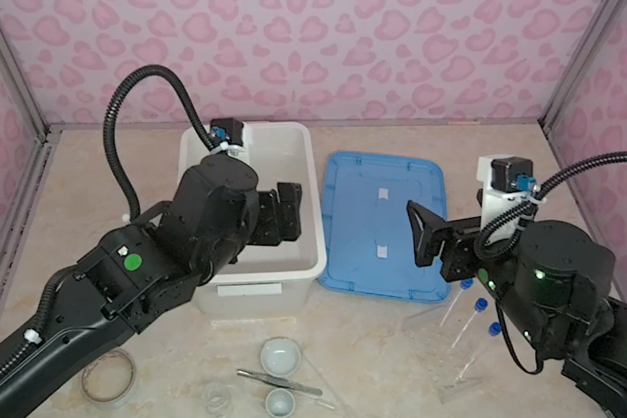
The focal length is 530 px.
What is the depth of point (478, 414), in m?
0.833
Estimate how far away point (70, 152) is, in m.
1.194
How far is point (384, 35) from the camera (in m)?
1.090
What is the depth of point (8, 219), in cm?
112.8
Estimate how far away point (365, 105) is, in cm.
123.6
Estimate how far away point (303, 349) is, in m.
0.892
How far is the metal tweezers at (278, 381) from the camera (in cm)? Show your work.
Edges: (235, 370), (322, 392)
Actual size: about 14.4 cm
Apparent size = sqrt((322 - 235)^2 + (392 - 370)^2) = 90 px
Distance from the camera = focal length * actual size / apparent size = 530 * 14.4 / 90 = 84.8 cm
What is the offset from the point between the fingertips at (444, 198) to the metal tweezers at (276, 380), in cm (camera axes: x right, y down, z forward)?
-20.3, 30.4, 20.3
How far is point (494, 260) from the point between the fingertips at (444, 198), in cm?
12.6
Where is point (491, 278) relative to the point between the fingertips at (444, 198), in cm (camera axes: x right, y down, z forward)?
1.0, 7.5, -11.5
